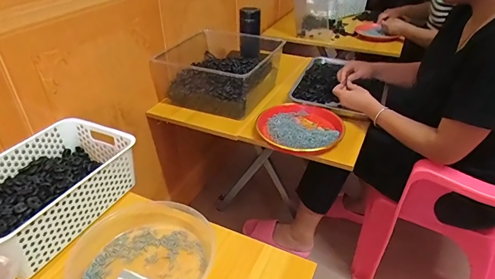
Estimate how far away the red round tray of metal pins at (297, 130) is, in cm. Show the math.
Edges: (256, 120), (344, 133)
Physical span ≈ 22.9 cm
Span in the image = sqrt((344 - 256)^2 + (133 - 120)^2) = 89 px
Focal length ≈ 350 px
Distance = focal length * physical span / span in the image = 350 * 22.9 / 89 = 90.1 cm
